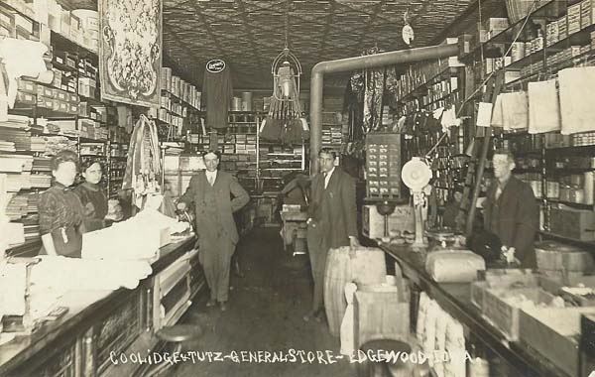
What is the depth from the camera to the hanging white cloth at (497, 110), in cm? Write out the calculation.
Edges: (497, 95), (497, 127)
Real span parallel to the image plane ≈ 25.1 cm
Span in the image = 127 - 95 = 32 px
Focal length ≈ 510 px
Distance from the camera = focal length * real span / span in the image = 510 * 25.1 / 32 = 400.0 cm
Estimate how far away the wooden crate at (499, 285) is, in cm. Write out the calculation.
Edges: (470, 299), (536, 274)
Real span parallel to the image plane ≈ 30.7 cm
Span in the image = sqrt((536 - 470)^2 + (299 - 274)^2) = 71 px
Distance from the camera = focal length * real span / span in the image = 510 * 30.7 / 71 = 220.5 cm
